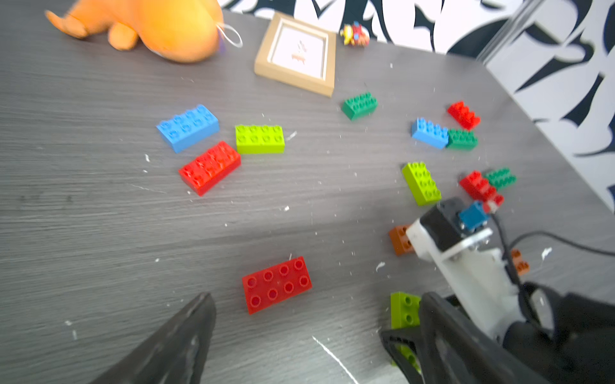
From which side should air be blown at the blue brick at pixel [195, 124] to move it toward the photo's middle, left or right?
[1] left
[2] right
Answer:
1
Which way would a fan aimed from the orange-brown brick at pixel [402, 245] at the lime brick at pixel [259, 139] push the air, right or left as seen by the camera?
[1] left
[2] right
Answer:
1
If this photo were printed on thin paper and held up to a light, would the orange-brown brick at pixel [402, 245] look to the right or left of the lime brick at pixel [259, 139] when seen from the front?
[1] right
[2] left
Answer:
1
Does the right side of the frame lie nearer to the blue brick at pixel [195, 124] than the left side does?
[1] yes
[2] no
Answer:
2
